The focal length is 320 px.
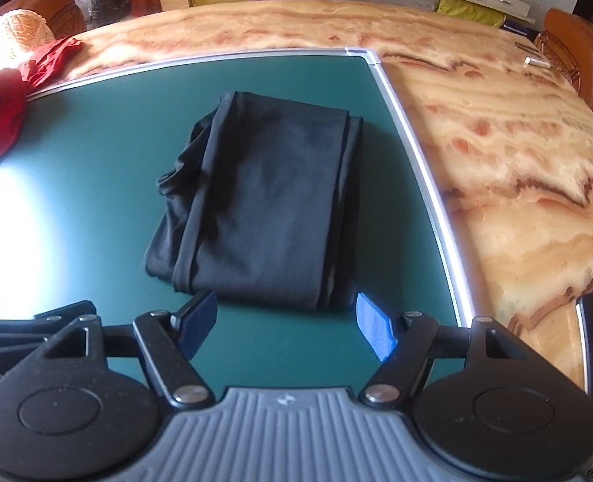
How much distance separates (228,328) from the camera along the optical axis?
24.2cm

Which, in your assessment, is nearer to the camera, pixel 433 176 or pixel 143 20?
pixel 433 176

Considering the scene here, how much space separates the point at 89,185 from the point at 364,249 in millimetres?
298

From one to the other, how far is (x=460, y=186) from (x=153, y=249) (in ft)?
1.056

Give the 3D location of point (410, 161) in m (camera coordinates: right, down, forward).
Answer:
(0.123, -0.084, 0.326)

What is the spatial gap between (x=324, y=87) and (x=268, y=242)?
247mm

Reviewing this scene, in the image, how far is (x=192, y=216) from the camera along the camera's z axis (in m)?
0.255

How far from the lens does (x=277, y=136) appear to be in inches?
12.23

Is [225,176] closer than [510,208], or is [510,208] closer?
[225,176]

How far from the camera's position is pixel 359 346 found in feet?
0.781

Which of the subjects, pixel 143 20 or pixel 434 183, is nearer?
pixel 434 183

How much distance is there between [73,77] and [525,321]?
2.540 ft

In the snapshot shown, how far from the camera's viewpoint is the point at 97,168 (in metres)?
0.315

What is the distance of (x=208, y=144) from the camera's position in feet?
0.951

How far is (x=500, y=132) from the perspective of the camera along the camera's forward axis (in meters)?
0.382

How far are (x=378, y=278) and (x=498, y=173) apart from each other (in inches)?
9.07

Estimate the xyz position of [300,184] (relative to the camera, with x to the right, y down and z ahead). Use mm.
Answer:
(3, -48, 276)

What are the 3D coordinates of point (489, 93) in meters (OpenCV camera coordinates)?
(0.325, -0.240, 0.429)

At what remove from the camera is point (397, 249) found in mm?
278

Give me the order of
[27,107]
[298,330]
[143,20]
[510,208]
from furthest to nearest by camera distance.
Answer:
[143,20] > [27,107] > [510,208] > [298,330]

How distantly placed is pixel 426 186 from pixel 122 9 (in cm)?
211.3

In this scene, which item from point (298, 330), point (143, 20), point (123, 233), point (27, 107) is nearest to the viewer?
point (298, 330)

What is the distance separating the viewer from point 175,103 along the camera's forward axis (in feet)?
1.200
